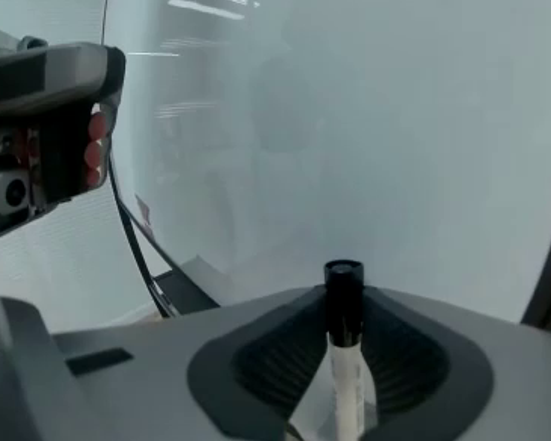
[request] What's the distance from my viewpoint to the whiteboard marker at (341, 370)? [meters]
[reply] Close to 0.120 m.
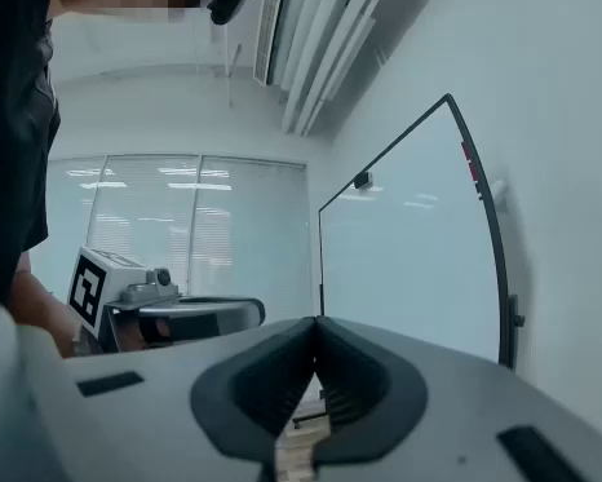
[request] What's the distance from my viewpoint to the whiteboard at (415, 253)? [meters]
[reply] Close to 0.601 m.
